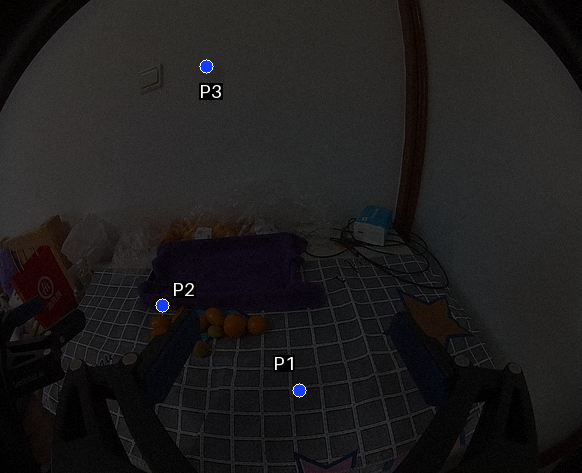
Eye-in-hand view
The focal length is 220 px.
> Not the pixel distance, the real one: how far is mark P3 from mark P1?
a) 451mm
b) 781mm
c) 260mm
b
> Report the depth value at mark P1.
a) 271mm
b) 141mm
a
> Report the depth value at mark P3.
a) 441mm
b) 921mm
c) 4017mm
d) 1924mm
a
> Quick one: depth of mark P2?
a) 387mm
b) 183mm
a
